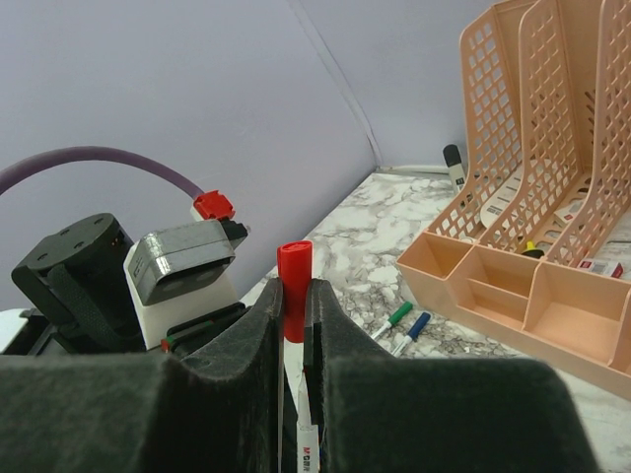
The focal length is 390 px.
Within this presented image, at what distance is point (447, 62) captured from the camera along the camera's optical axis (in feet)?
2.06

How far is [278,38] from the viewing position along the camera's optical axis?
767 millimetres

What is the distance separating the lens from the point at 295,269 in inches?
5.38

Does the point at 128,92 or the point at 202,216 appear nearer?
the point at 202,216

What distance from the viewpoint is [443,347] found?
48.2 centimetres

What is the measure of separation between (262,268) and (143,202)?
0.925ft

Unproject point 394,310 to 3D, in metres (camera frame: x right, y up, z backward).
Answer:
(0.113, -0.106, -0.567)

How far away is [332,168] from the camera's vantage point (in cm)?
89.8

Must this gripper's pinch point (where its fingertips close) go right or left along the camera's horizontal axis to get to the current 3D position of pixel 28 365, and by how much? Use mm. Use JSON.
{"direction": "left", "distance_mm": 19}

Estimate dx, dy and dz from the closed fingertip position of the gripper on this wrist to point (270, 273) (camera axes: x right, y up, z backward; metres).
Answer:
(-0.092, -0.056, -0.677)

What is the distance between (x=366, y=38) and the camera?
71.8cm

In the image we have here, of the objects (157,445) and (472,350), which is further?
(472,350)

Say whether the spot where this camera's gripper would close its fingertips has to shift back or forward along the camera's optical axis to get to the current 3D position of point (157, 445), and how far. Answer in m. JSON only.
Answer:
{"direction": "back", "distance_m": 0.117}

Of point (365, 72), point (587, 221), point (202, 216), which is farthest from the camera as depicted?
point (365, 72)

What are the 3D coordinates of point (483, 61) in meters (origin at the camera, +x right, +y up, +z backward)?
(0.225, 0.239, -0.520)

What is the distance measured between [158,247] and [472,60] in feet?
1.62

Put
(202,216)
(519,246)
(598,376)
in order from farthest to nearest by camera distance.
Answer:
1. (519,246)
2. (598,376)
3. (202,216)

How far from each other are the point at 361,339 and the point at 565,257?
42.8 cm

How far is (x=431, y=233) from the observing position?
517 mm

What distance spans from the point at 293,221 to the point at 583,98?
1.852ft

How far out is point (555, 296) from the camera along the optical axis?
0.41 m

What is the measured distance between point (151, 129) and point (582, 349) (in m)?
0.69

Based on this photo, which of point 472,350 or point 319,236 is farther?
point 319,236

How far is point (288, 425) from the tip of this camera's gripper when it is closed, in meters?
0.11

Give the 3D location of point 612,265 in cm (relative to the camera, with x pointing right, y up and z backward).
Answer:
(32.1, -3.0, -41.7)

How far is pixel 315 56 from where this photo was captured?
2.679 ft

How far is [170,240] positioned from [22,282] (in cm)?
13.1
